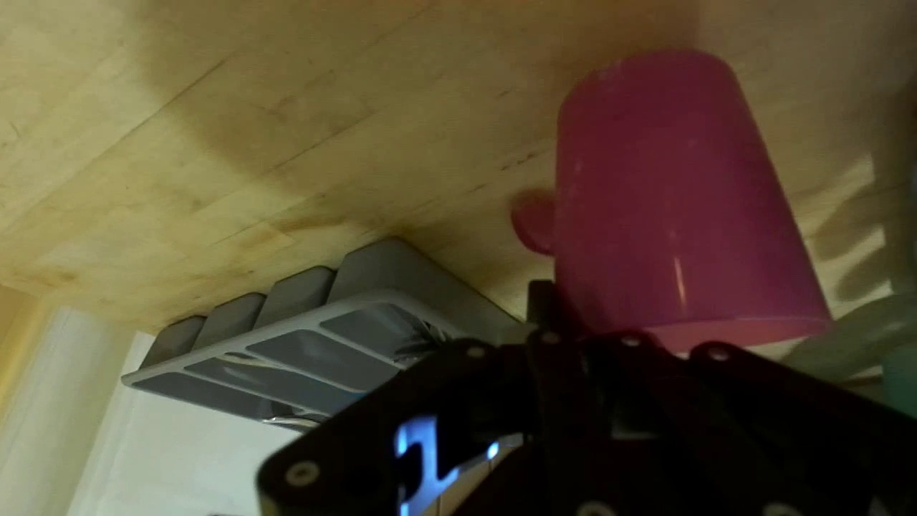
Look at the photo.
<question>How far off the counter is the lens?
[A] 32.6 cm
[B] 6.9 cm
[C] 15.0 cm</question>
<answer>[C]</answer>
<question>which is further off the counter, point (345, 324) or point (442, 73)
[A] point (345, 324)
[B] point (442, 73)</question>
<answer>[A]</answer>
